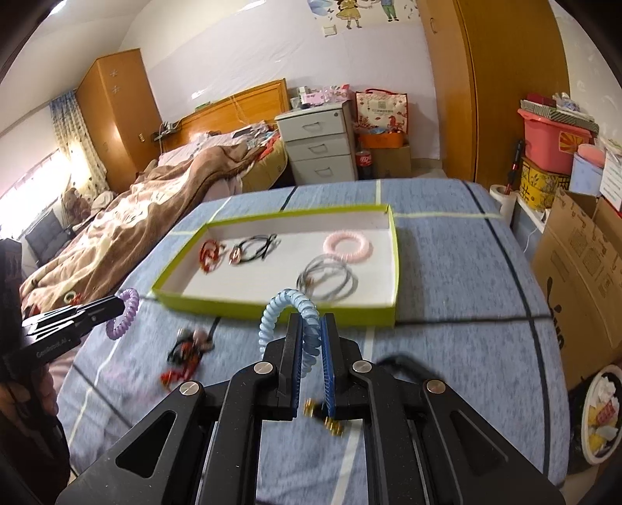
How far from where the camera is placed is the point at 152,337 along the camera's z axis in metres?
0.23

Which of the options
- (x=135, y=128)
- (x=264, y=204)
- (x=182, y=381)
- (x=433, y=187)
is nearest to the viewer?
(x=182, y=381)

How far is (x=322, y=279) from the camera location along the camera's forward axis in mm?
245

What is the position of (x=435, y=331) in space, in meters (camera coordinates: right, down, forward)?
(0.103, 0.057, 0.170)

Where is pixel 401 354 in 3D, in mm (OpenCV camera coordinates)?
(65, 66, 152)

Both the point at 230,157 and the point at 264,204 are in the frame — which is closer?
the point at 264,204

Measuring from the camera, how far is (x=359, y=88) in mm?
1321

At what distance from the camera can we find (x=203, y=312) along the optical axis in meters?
0.24

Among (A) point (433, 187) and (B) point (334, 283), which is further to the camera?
(A) point (433, 187)

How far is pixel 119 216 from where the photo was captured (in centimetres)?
100.2

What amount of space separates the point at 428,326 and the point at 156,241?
2.411 ft

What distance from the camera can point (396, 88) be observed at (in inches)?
48.94

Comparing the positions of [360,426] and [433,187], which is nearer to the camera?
[360,426]

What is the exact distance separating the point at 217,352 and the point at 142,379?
0.10m

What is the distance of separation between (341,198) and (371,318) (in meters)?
0.24

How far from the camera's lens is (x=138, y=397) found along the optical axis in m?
0.17

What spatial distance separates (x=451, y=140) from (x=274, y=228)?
1270 mm

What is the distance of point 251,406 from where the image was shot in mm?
55

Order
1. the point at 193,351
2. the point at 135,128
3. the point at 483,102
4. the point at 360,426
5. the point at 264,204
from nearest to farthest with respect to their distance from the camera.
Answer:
the point at 360,426 → the point at 193,351 → the point at 264,204 → the point at 483,102 → the point at 135,128

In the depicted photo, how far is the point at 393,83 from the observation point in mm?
1220

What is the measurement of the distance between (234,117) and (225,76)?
42.5 centimetres

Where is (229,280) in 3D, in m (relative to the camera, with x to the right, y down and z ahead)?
(-0.097, 0.023, 0.279)

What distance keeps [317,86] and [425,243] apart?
1.68m
